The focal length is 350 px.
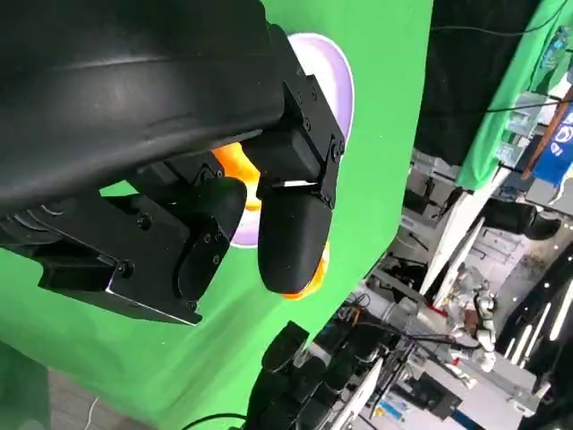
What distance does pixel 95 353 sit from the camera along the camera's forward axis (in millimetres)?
272

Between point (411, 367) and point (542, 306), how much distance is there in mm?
1451

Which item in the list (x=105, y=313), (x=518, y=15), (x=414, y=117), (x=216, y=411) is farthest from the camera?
(x=518, y=15)

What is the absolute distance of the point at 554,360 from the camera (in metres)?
3.073

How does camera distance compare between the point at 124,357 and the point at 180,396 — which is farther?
the point at 180,396

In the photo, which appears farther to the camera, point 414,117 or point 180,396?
point 414,117

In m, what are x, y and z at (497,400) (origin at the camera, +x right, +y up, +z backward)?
(1.640, -1.476, -2.776)

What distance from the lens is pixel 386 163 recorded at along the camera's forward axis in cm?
58.6

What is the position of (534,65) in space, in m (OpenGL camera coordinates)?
(0.548, 0.342, -0.787)

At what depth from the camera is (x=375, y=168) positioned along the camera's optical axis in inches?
21.93

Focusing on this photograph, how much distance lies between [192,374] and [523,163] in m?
1.046

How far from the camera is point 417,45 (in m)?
0.496

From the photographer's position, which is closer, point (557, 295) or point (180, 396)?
point (180, 396)

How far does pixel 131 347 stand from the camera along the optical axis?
29.9 cm

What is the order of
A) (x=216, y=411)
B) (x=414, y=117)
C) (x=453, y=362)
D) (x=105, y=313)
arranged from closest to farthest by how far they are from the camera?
(x=105, y=313) → (x=216, y=411) → (x=414, y=117) → (x=453, y=362)

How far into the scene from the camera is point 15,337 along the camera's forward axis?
0.217 m

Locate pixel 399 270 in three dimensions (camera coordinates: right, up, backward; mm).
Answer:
(962, -479, -3133)

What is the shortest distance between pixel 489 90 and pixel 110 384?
0.922 meters

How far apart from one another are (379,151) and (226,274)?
31.2 cm

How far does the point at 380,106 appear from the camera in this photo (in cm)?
47.9

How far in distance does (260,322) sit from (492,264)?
3.395 meters

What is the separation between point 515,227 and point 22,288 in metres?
3.109

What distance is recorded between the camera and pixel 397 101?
1.684ft
